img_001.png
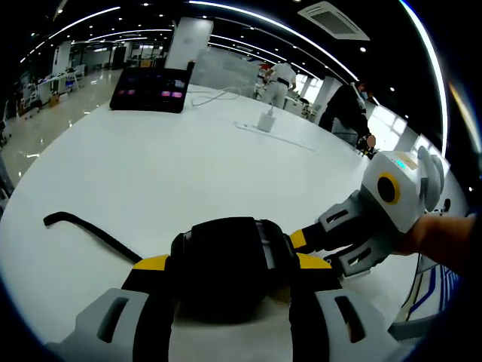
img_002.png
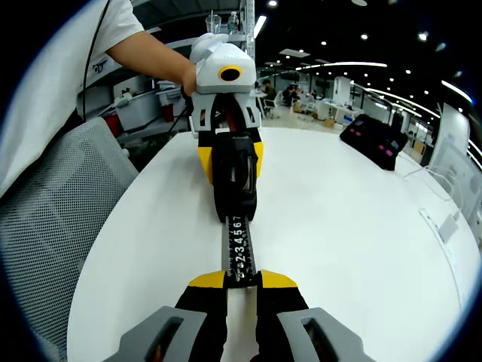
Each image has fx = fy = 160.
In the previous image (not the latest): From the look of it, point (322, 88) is 449.9 cm from the camera.
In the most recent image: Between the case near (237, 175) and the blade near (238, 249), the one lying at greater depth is the case.
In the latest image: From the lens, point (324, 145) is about 39.8 cm away.
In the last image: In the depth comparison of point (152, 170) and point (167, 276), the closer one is point (167, 276).
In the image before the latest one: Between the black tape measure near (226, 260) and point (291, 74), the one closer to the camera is the black tape measure near (226, 260).
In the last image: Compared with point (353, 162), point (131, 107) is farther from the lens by 59.7 cm.
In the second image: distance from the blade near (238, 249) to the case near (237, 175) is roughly 7.2 cm
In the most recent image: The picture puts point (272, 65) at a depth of 443.8 cm.
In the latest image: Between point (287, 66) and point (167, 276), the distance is 654.5 cm.
